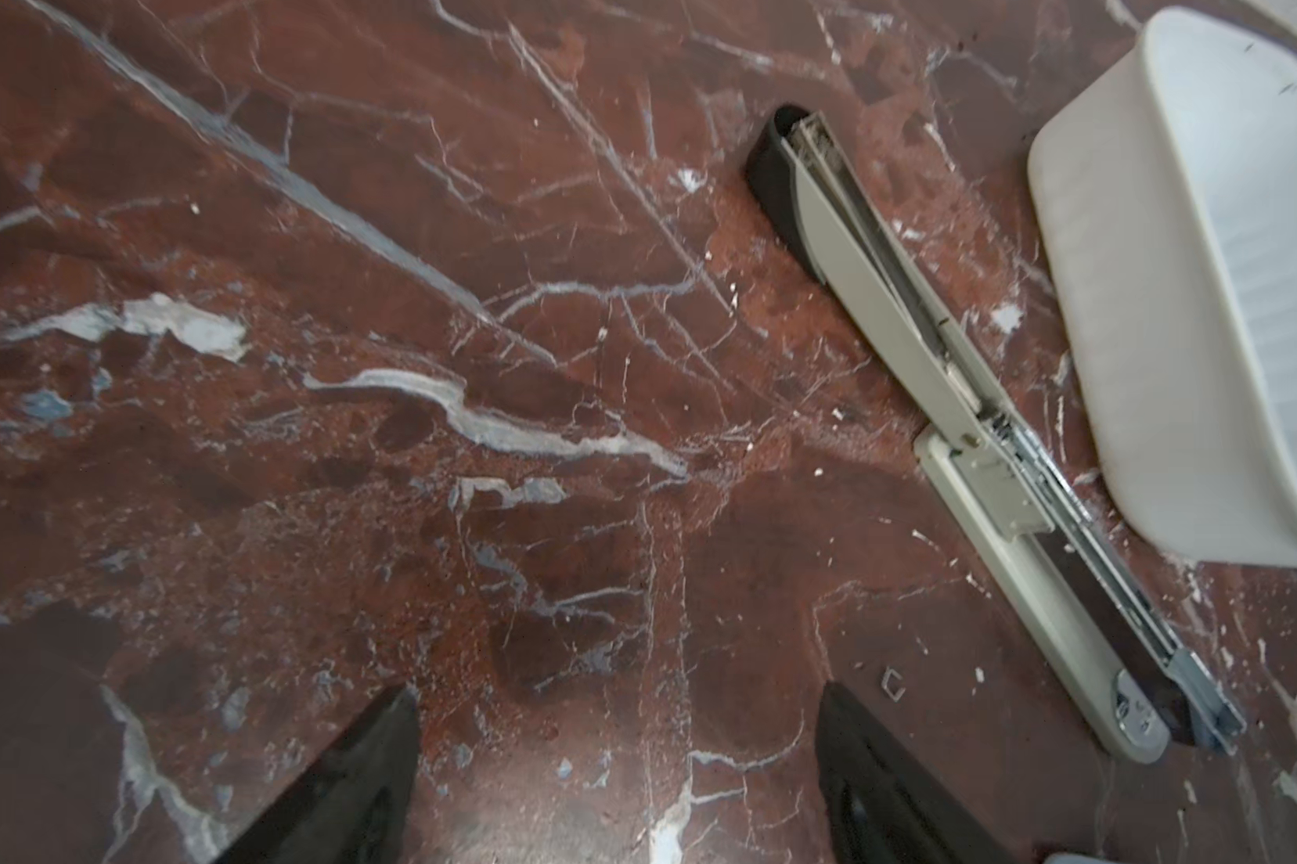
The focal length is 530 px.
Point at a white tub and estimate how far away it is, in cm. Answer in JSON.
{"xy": [1225, 282], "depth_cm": 20.2}
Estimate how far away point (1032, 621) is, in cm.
21.6
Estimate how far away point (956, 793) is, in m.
0.192
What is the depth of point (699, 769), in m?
0.168
